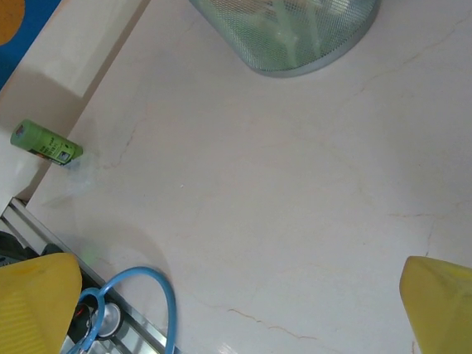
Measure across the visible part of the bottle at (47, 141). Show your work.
Physical size ≈ 4.7 cm
Opposite edges: (40, 156), (52, 132)
Size in the image = √((52 − 40)² + (156 − 132)²) = 27 px
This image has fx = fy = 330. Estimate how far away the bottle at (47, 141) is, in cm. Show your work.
Depth = focal length × physical size / size in the image = 330 × 4.7 / 27 = 57.4 cm
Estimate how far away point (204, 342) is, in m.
0.343
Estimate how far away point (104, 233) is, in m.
0.493
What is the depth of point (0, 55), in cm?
60.5
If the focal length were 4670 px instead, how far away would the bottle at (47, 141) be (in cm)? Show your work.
Depth = focal length × physical size / size in the image = 4670 × 4.7 / 27 = 812.9 cm
